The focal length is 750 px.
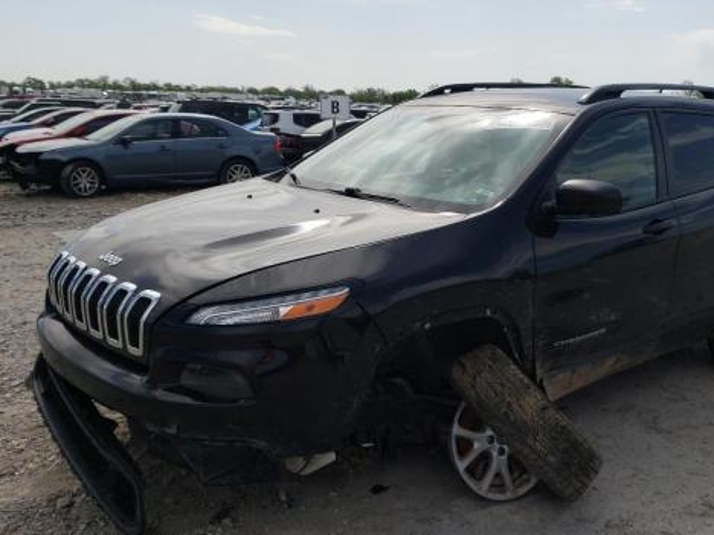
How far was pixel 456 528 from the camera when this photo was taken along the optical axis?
299cm

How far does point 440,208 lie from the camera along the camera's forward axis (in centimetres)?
323

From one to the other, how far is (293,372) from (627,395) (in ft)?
8.45

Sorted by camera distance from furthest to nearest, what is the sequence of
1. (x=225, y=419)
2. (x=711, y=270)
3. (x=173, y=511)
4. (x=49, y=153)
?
(x=49, y=153)
(x=711, y=270)
(x=173, y=511)
(x=225, y=419)

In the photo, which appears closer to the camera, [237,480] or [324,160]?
[237,480]

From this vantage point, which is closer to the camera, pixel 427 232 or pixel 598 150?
pixel 427 232

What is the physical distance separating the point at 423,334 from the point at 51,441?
2.01 metres

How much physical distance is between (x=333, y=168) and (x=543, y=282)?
1456 mm

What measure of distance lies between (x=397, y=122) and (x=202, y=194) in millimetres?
1161

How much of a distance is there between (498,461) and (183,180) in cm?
1137

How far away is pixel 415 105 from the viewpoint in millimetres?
4422

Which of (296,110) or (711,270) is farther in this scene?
(296,110)

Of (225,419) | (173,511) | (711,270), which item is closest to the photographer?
(225,419)

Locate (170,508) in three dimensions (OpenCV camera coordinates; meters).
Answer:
(-0.77, 1.00, 3.13)

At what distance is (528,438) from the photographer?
3.02m

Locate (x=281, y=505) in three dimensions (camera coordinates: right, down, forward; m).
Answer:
(-0.32, 1.00, 3.16)

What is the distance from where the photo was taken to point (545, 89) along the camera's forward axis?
4.21 m

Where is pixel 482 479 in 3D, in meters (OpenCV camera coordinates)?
(0.55, 0.92, 3.21)

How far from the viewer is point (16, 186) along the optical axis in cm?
1456

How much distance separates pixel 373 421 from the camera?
2.86 metres

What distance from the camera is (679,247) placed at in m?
3.84

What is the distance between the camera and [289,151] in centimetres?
1805

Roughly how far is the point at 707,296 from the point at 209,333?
2973 mm
